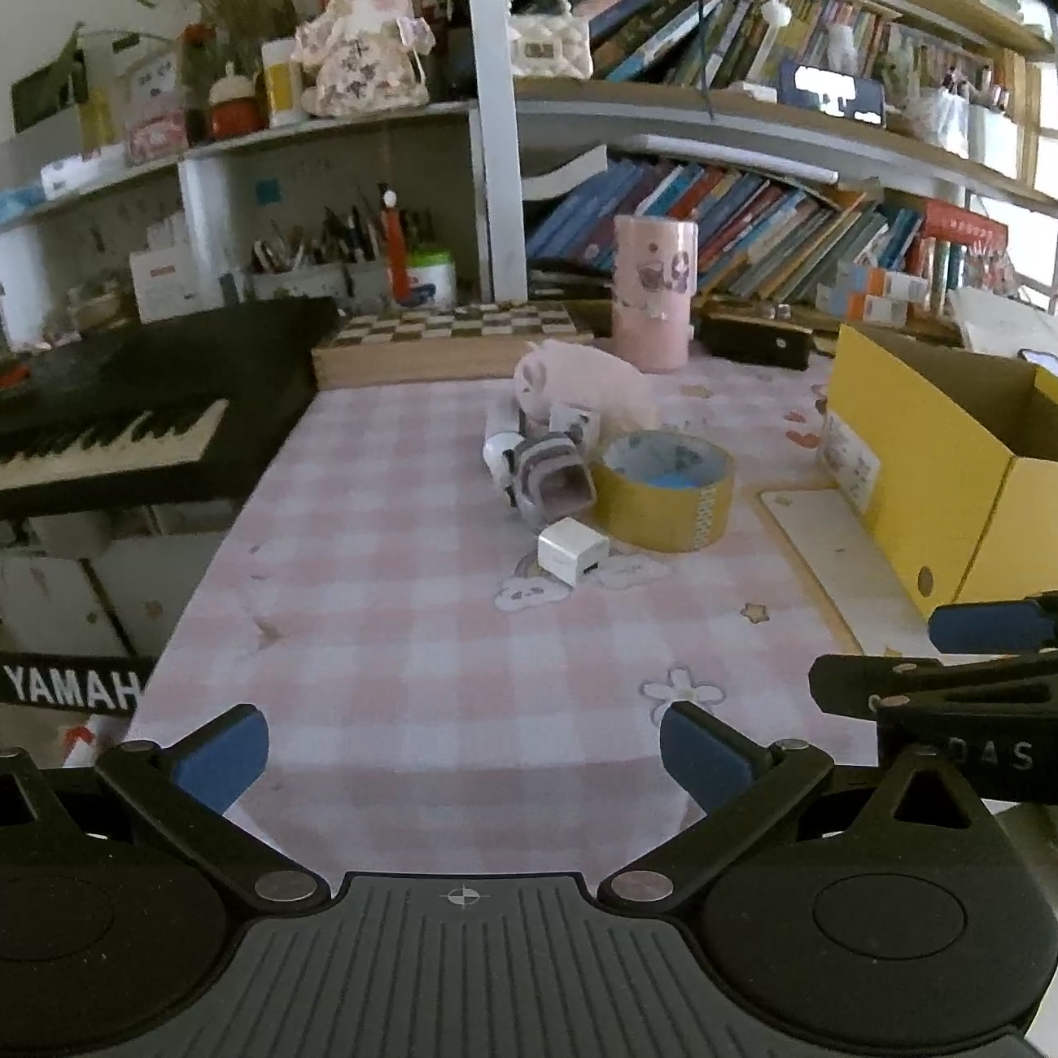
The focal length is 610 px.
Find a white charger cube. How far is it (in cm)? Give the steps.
Location: (571, 549)
Edges: (540, 534), (597, 566)
Span in the image = sqrt((597 - 540)^2 + (566 - 534)^2) = 65 px
Physical span ≈ 3.6 cm
Depth = focal length * physical span / span in the image = 610 * 3.6 / 65 = 33.8 cm
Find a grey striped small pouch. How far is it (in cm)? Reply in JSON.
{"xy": [552, 481], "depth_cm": 34.3}
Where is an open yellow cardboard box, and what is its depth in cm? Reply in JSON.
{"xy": [953, 455], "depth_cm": 25.0}
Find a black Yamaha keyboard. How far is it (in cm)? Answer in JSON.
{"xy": [50, 439], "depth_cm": 57.0}
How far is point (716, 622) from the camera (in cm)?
30.2
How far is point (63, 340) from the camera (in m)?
0.766
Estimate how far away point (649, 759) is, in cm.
24.3
